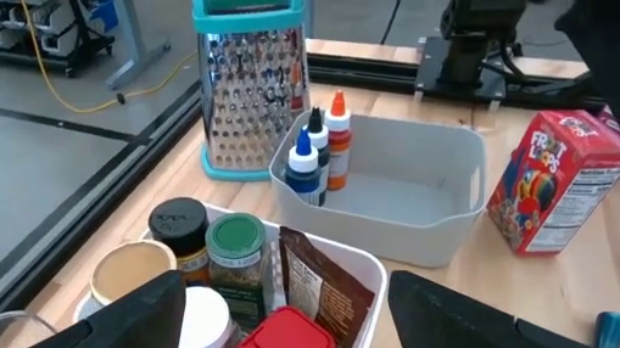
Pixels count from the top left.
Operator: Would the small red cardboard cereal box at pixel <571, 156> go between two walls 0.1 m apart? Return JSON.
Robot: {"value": true}
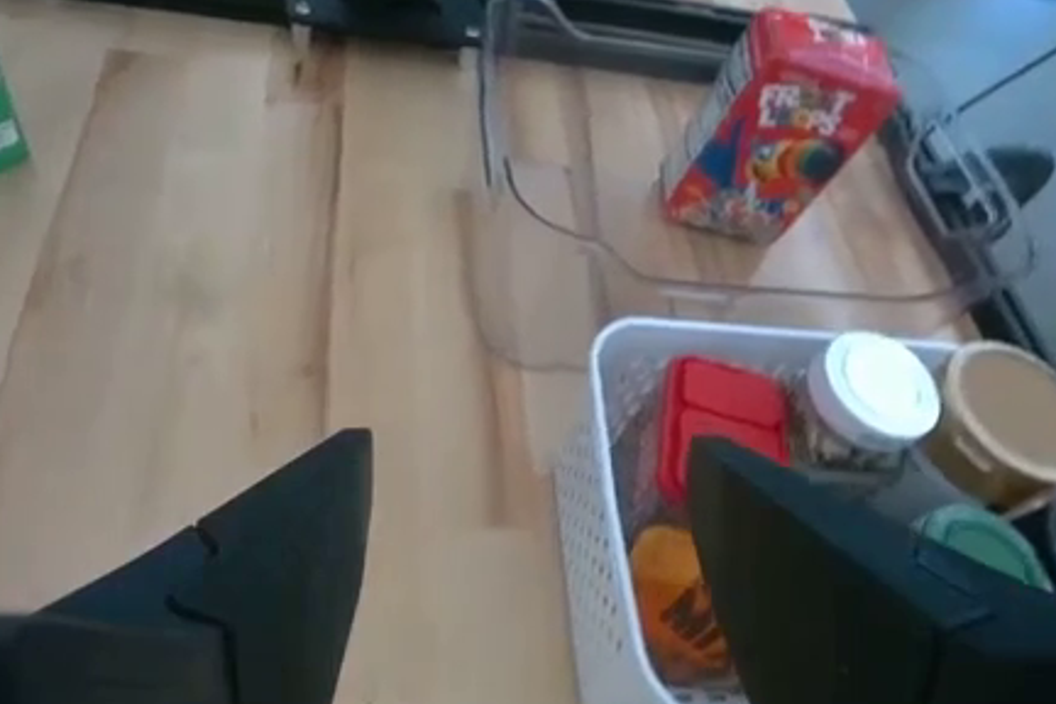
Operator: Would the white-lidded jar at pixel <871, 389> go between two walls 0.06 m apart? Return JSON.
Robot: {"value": true}
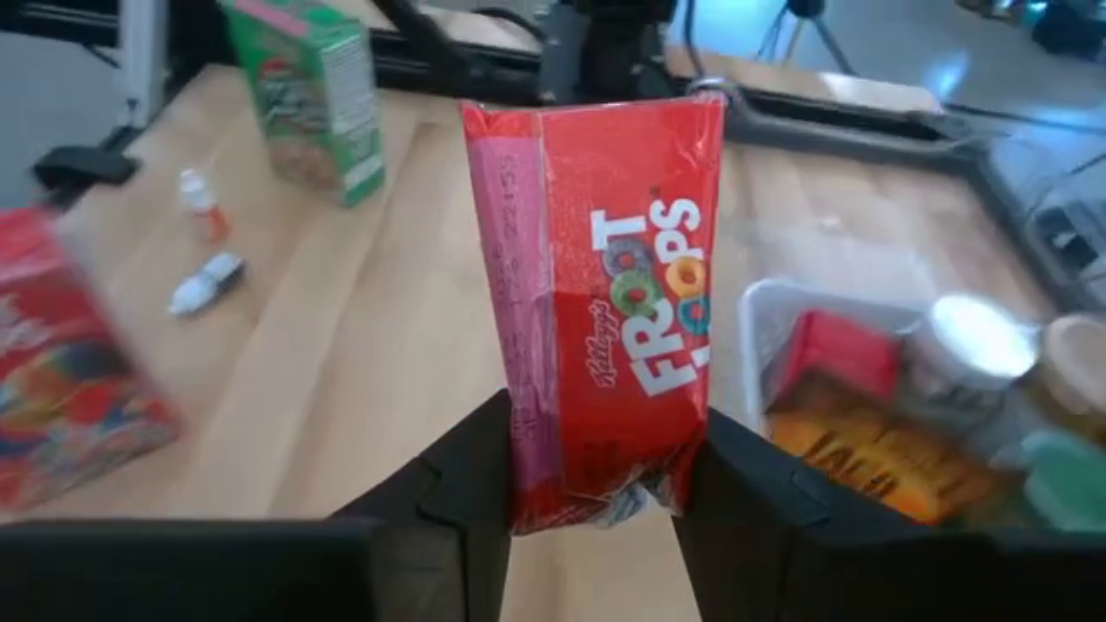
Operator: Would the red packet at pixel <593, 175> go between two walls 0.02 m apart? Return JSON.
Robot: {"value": false}
